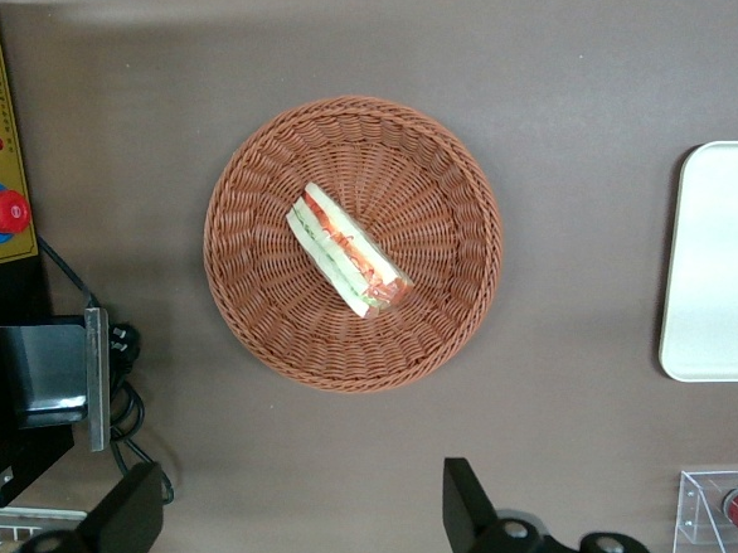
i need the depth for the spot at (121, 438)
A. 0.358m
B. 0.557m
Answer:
B.
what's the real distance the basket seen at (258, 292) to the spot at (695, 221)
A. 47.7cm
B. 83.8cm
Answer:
A.
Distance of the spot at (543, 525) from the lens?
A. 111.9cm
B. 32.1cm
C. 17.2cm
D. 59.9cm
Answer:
D.
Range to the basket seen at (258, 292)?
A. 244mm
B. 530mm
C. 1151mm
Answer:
B.
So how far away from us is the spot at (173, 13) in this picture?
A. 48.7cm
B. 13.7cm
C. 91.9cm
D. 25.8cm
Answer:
A.
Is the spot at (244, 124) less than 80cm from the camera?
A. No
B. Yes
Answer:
B.
